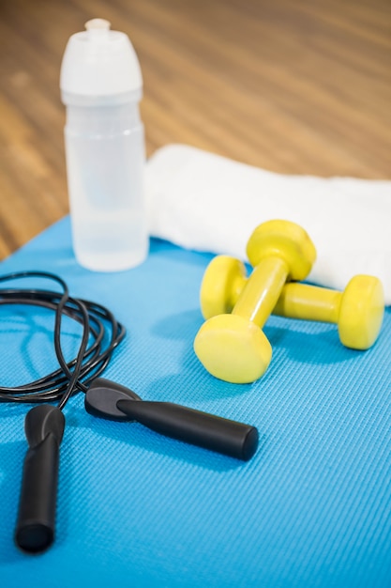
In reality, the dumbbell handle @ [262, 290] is 3 cm wide.
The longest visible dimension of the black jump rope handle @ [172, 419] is 13 cm.
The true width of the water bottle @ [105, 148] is 7 cm.
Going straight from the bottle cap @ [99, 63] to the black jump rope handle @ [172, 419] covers 35 cm.
